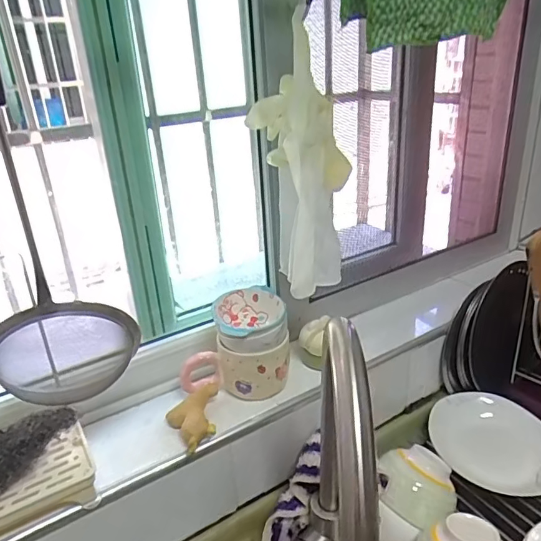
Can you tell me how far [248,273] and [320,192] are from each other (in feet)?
2.062

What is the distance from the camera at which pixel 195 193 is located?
113.0cm

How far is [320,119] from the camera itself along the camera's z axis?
19.33 inches

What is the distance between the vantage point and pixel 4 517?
433mm

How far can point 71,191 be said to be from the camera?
90.1 cm

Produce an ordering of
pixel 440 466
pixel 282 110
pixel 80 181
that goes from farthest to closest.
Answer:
pixel 80 181, pixel 440 466, pixel 282 110

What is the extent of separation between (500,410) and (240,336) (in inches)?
18.39

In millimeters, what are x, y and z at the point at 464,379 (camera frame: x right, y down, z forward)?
(318, 178, 779)

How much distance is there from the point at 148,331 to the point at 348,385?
0.397m

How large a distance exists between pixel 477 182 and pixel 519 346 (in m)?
0.417

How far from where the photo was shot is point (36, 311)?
1.331 feet

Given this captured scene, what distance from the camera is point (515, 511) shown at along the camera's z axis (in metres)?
0.603

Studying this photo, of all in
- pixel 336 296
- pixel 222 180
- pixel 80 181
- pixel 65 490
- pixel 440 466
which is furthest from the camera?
pixel 222 180

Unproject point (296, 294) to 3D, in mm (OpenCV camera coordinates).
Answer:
(28, 26, 519)

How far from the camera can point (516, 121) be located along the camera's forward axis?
3.098 feet

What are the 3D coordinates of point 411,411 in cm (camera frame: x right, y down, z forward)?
(22.1, 22.0, 74.6)

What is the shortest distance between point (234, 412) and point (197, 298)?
460 millimetres

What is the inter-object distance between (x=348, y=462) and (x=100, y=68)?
0.461 metres

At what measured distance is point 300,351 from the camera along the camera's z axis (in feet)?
2.165

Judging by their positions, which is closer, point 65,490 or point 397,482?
point 65,490

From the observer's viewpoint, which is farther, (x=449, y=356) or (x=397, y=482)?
(x=449, y=356)

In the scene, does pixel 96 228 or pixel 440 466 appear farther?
pixel 96 228

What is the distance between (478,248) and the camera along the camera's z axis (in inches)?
37.23
